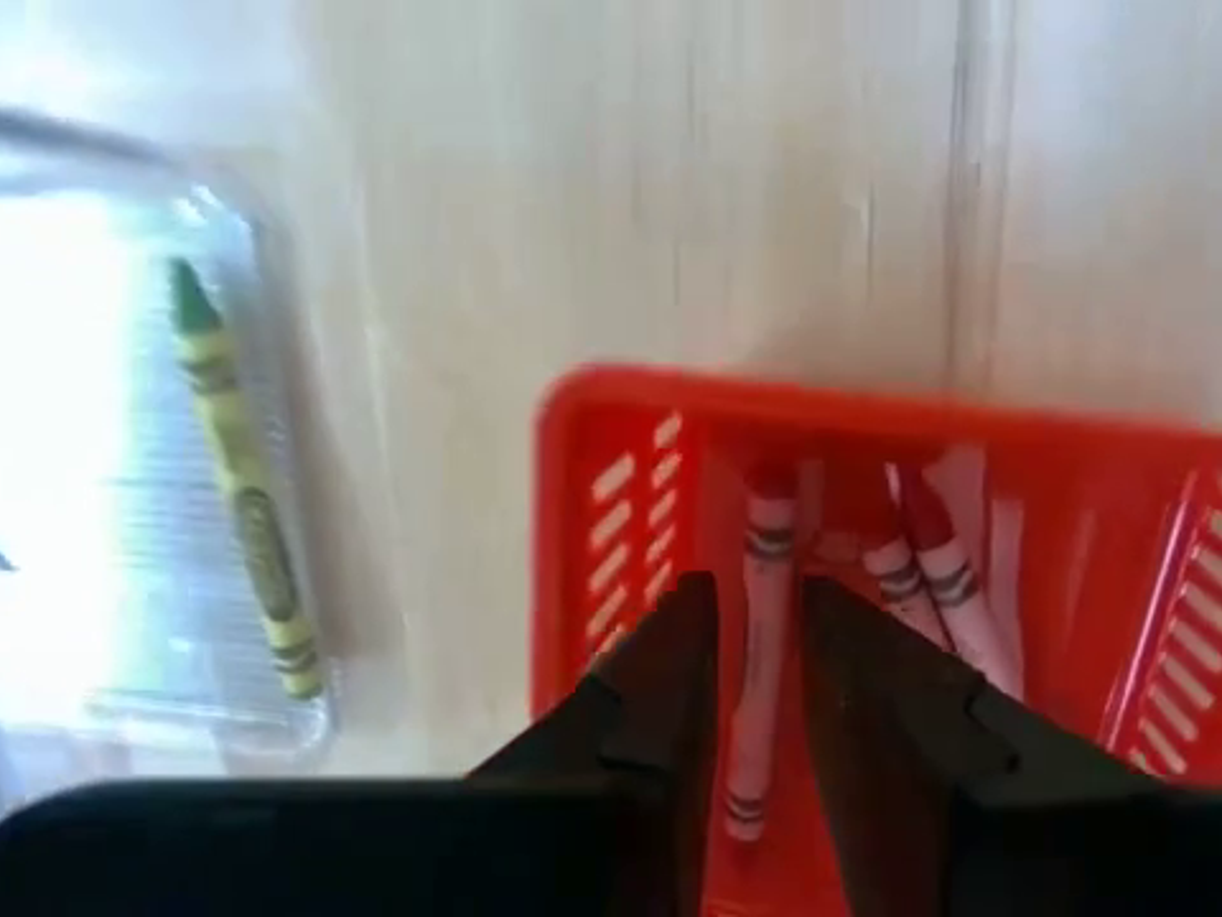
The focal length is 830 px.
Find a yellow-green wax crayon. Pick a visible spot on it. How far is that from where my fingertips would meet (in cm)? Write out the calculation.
Where the fingertips would meet: pixel (761, 610), depth ≈ 11.0 cm
Yellow-green wax crayon: pixel (199, 322), depth ≈ 15.4 cm
Forward = object depth - fingertip depth = 15.4 - 11.0 = 4.4 cm
Right of the fingertips ≈ -10.1 cm
Down from the fingertips ≈ -4.6 cm
Total distance = √(forward² + right² + down²) = √(4.4² + (-10.1)² + (-4.6)²) = 11.9 cm
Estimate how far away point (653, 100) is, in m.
0.14
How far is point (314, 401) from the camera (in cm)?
16.4
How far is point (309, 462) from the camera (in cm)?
16.9
